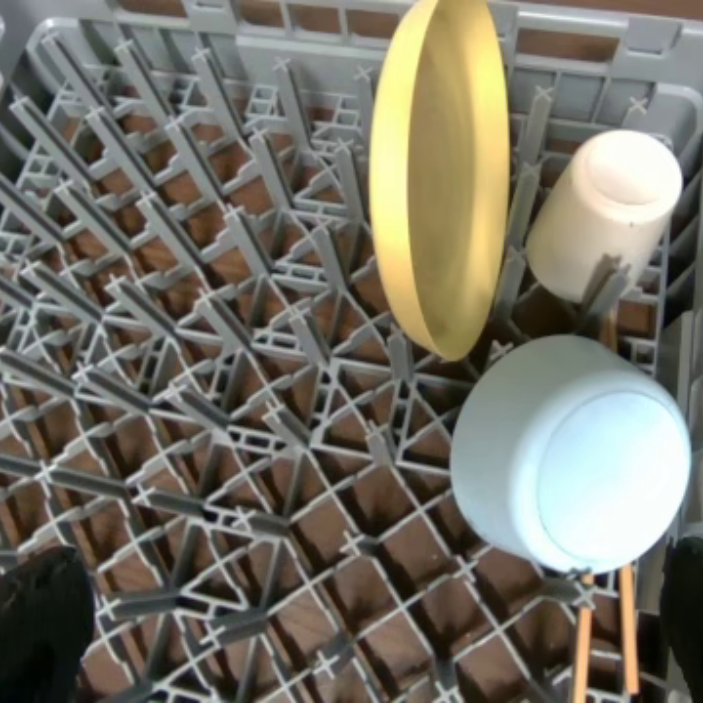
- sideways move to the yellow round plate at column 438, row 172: Right 3.8 centimeters.
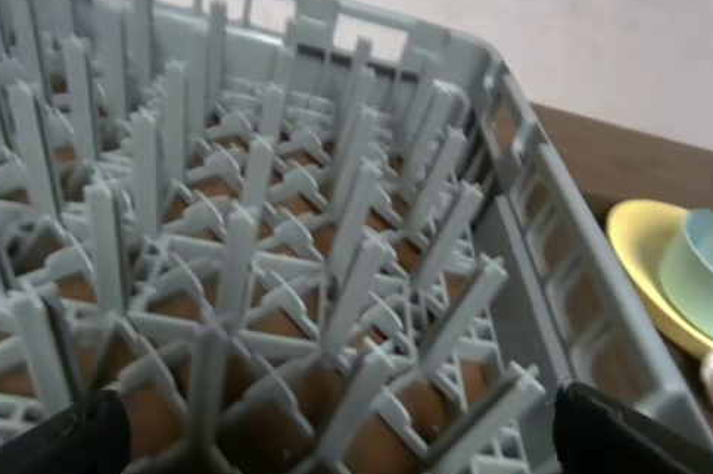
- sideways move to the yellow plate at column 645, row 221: Right 26.7 centimeters.
